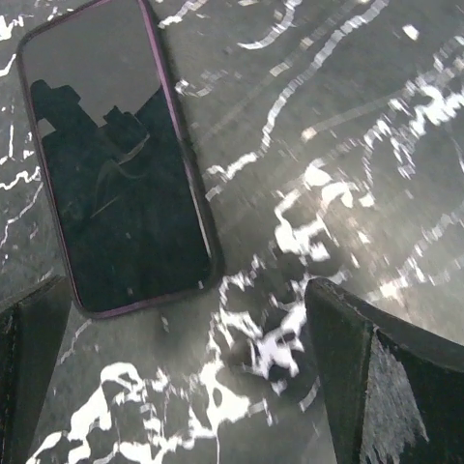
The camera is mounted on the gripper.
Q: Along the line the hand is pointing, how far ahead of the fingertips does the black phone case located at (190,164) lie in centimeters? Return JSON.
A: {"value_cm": 6.4}
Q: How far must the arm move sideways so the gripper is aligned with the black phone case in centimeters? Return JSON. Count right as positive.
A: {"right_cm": 0.1}
